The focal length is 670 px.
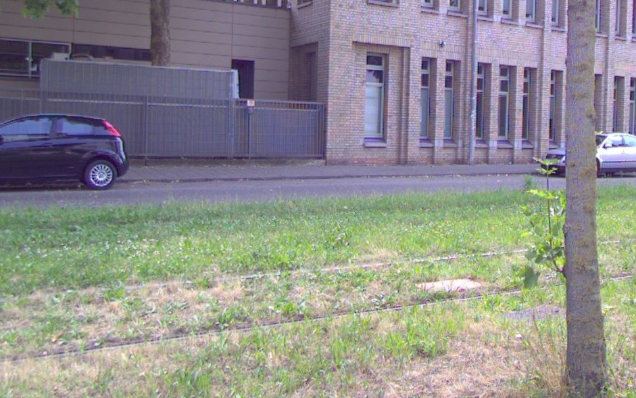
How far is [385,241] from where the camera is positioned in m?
7.62

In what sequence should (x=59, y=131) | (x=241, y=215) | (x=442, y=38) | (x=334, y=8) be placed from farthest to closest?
(x=442, y=38)
(x=334, y=8)
(x=59, y=131)
(x=241, y=215)

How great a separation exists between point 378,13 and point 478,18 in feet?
14.7

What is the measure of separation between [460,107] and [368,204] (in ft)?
45.5

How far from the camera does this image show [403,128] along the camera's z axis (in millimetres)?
22570

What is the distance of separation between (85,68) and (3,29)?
11.9ft

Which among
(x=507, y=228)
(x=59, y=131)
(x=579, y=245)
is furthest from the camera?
(x=59, y=131)

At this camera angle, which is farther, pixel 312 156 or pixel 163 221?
pixel 312 156

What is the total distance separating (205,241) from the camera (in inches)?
296

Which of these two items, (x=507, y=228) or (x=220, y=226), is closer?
(x=220, y=226)

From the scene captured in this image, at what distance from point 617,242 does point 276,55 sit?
1741 cm

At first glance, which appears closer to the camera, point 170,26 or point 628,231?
point 628,231

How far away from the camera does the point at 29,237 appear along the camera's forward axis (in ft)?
25.1

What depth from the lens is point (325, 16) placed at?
68.1 feet

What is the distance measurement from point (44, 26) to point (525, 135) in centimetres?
1731

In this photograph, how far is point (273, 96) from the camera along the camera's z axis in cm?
2033

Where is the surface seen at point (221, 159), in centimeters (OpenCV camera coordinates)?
(-277, -112, 1968)

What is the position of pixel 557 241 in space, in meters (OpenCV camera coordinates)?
(2.86, 0.50, 7.78)

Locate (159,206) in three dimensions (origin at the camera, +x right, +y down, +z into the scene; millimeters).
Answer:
(-2322, 82, 10211)

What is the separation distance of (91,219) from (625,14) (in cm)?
2538

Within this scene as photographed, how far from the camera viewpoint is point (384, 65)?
2229cm

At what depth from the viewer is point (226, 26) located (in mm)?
22643

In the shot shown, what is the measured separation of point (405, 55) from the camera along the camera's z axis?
22285 millimetres
